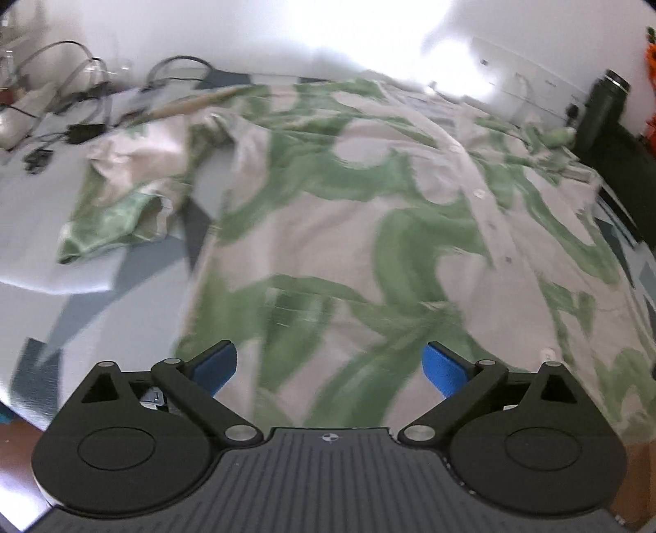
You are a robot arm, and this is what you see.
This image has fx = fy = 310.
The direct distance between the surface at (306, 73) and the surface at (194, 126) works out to 0.33 meters.
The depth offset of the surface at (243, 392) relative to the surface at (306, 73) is -0.34 meters.
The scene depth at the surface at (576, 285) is 0.24 meters.
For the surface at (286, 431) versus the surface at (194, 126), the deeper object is the surface at (194, 126).
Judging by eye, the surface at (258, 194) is 0.26 meters from the camera.
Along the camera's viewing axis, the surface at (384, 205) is 0.27 meters out.
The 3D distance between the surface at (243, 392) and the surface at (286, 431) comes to 0.11 meters.
